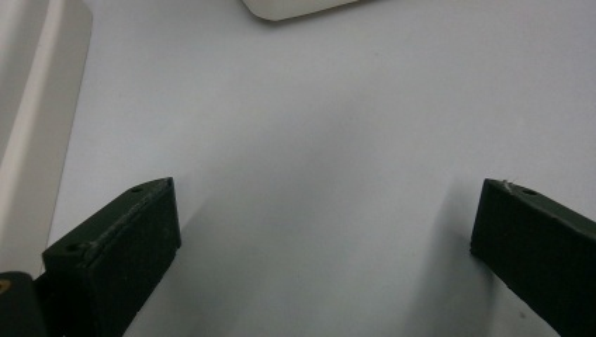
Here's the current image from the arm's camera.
I wonder if the surface at 277,294 is further away from the camera than the surface at 482,96. Return a boolean. -> false
How far into the scene is the surface at 477,275, counting from the camera? -> I'd estimate 88mm.
Distance between the surface at 42,65 and the surface at 477,275 please -> Approximately 163mm.
Find the depth of the surface at 42,65. -> Close to 111mm.
Next: depth of the surface at 470,207 minus depth of the surface at 163,292. -> The gap is 22mm.
